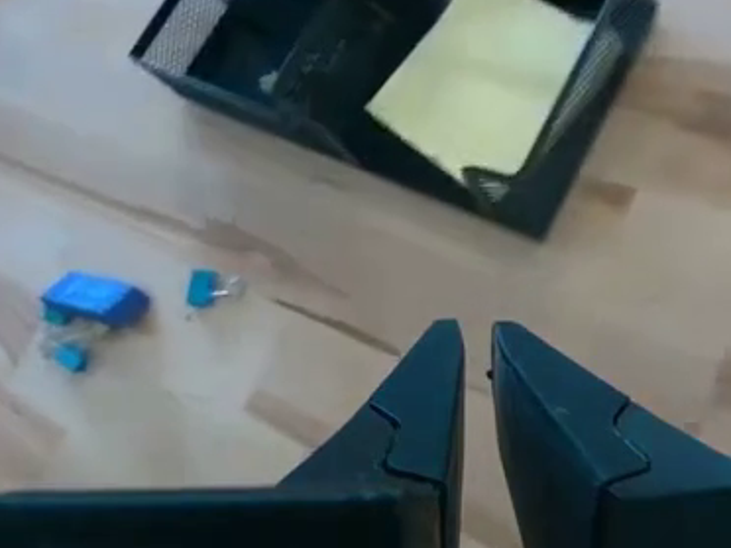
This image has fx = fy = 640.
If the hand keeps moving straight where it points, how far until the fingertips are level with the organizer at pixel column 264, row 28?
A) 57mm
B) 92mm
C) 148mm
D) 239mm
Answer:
D)
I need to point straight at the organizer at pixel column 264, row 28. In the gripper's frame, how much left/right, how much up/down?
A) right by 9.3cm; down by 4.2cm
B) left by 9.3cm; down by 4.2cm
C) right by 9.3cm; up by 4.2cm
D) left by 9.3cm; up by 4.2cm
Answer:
D)
